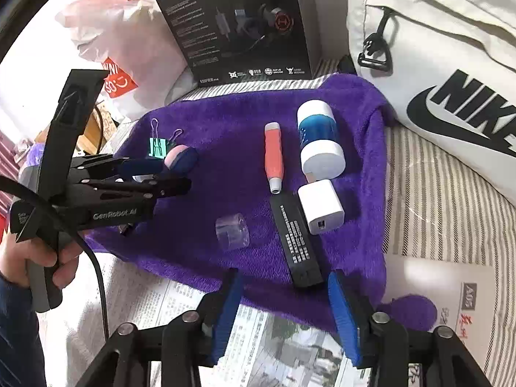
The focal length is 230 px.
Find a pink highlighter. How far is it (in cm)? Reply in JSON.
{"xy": [274, 157], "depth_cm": 19.9}
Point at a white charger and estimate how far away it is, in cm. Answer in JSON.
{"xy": [320, 203], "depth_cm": 15.1}
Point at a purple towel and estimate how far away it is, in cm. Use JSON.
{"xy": [176, 246], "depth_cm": 19.1}
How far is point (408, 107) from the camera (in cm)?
17.3
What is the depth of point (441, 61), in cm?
11.6
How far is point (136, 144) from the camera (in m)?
0.265
